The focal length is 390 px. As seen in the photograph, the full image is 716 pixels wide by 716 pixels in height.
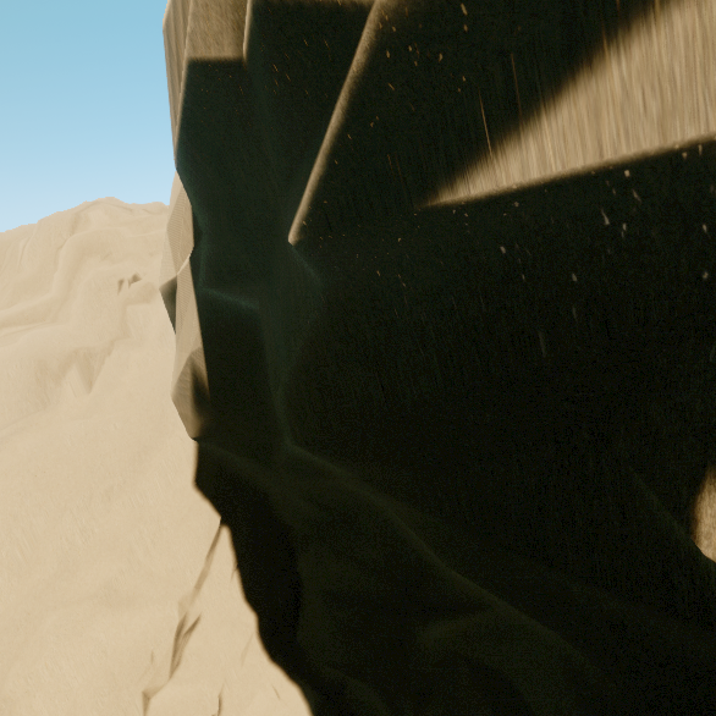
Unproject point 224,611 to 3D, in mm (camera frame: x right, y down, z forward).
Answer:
(-2737, 5180, 8020)

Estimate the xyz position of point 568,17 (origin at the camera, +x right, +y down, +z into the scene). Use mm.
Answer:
(393, -636, 727)

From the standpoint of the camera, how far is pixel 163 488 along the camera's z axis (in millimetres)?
7499

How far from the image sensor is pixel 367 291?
4.80ft

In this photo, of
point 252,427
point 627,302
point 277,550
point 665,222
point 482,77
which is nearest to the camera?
point 665,222

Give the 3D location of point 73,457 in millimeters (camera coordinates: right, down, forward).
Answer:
(-5148, 1799, 7067)

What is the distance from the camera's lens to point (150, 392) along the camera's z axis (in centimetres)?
809

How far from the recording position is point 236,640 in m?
7.91

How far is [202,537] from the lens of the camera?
7487mm

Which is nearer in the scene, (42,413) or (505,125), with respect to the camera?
(505,125)

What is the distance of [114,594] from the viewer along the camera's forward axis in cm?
660

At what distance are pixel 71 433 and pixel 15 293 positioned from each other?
481cm

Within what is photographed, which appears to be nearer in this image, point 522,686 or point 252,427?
point 522,686

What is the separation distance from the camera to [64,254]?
31.0 ft

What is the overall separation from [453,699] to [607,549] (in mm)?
3359

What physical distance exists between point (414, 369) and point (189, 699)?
28.7ft

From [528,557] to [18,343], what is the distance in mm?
10184

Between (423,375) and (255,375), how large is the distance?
123 inches

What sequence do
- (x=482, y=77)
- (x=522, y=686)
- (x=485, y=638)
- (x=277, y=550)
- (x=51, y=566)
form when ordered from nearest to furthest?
(x=482, y=77) → (x=522, y=686) → (x=485, y=638) → (x=51, y=566) → (x=277, y=550)

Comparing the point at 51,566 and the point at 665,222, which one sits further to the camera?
the point at 51,566

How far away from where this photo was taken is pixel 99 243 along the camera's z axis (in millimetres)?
9550

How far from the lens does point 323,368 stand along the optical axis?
190cm

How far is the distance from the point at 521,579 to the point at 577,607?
0.30 meters
